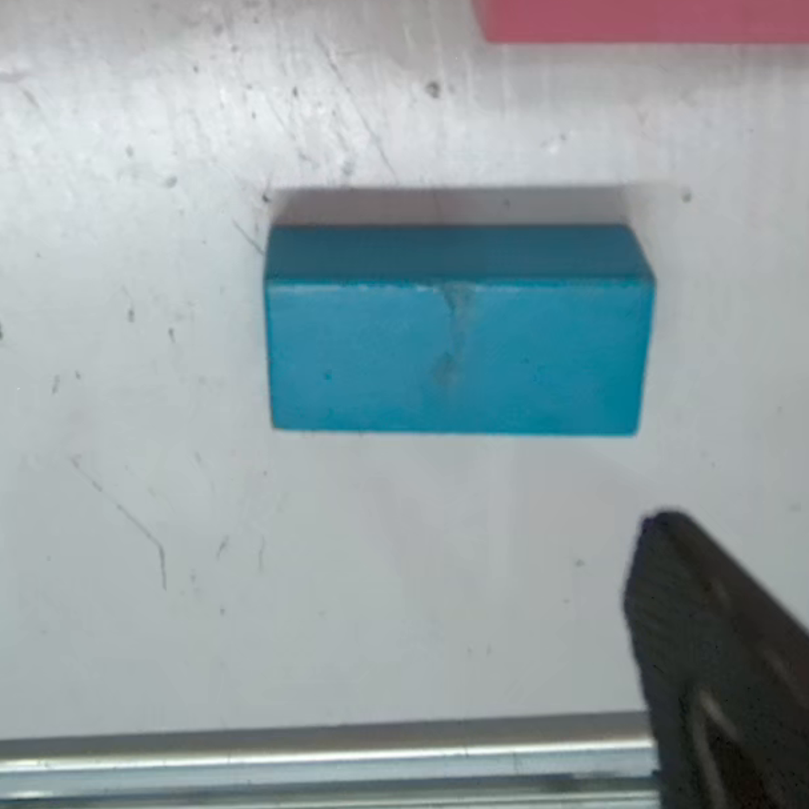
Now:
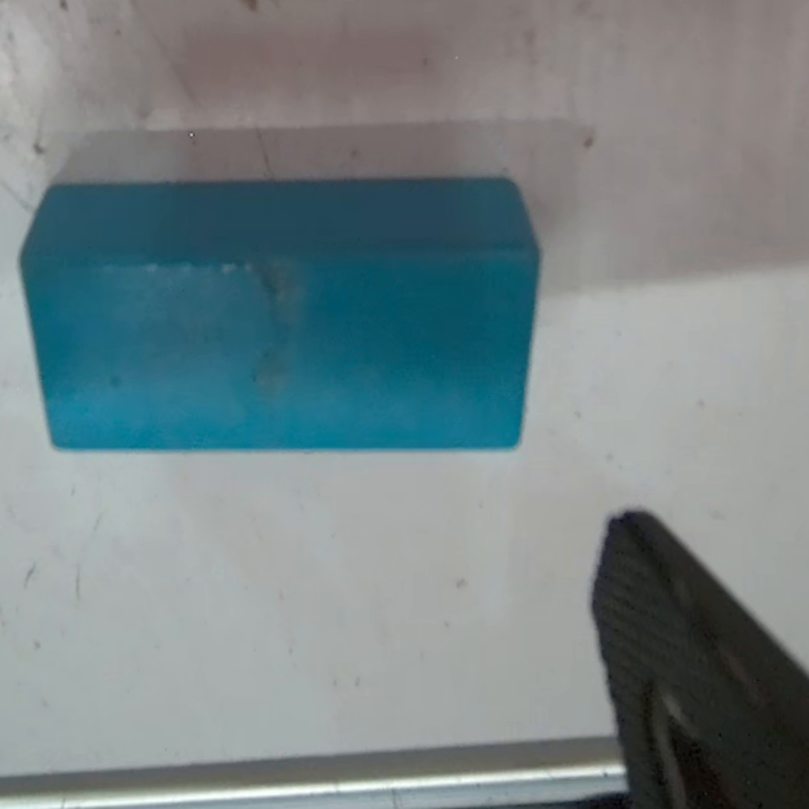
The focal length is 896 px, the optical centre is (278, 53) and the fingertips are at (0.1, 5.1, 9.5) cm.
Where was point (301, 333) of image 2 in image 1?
[473, 340]
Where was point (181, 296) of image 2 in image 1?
[384, 309]
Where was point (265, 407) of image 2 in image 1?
[441, 398]
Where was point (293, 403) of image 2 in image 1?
[463, 396]
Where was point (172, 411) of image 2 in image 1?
[369, 400]
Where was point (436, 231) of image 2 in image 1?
[573, 264]
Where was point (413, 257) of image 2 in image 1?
[557, 284]
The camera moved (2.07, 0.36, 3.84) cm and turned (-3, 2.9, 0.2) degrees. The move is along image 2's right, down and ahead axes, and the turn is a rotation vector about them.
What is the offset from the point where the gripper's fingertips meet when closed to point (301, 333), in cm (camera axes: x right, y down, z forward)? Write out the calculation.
Match in image 1: (473, 340)
Lens distortion: small
With the camera's turn undone = (473, 340) rotated by (3, -2.9, -0.2) degrees = (424, 286)
Disparity in x = 424 − 301 = 123 px
Pixels from centre = 424 − 278 = 146 px
Depth = (focal length × move right − pixels from centre × move ahead) ÷ disparity = (896 × 2.07 − 146 × 3.84) ÷ 123 = (1854.72 − 560.64) ÷ 123 = 1294.08 ÷ 123 = 10.5 cm
Right of the camera ≈ 0.3 cm
Down from the camera ≈ 3.1 cm
Offset = (right, down, depth) − fingertips = (0.3, 3.1, 10.5) − (0.1, 5.1, 9.5) = (0.2, -2.0, 1.0) cm
Between the fingers? no
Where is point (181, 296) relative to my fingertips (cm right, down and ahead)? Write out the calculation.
Match in image 1: (384, 309)
Lens distortion: small
With the camera's turn undone = (384, 309) rotated by (3, -2.9, -0.2) degrees = (338, 258)
Disparity in x = 338 − 181 = 157 px
Pixels from centre = 338 − 278 = 60 px
Depth = (focal length × move right − pixels from centre × move ahead) ÷ disparity = (896 × 2.07 − 60 × 3.84) ÷ 157 = (1854.72 − 230.4) ÷ 157 = 1624.32 ÷ 157 = 10.3 cm
Right of the camera ≈ -1.1 cm
Down from the camera ≈ 2.6 cm
Offset = (right, down, depth) − fingertips = (-1.1, 2.6, 10.3) − (0.1, 5.1, 9.5) = (-1.2, -2.5, 0.8) cm
Between the fingers? no
